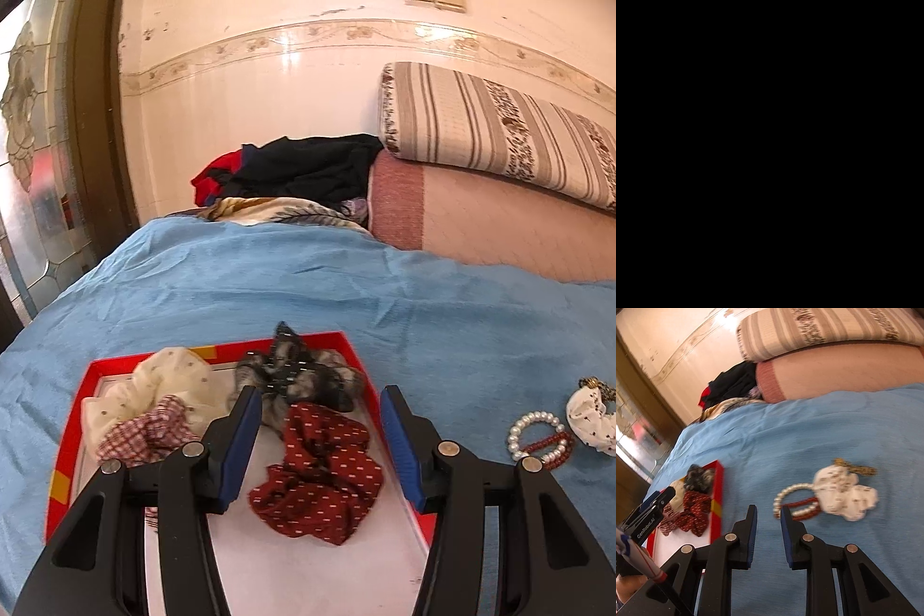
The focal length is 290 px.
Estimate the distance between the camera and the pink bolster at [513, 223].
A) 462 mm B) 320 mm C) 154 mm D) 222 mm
A
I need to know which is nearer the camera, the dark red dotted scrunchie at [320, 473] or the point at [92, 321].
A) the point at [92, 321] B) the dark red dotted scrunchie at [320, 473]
B
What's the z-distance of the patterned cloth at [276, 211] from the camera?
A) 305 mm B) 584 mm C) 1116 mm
B
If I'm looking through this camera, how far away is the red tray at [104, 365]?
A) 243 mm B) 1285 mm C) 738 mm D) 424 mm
A
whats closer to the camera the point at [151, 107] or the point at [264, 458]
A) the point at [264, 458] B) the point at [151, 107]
A
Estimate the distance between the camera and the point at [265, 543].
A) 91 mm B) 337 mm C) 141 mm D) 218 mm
C
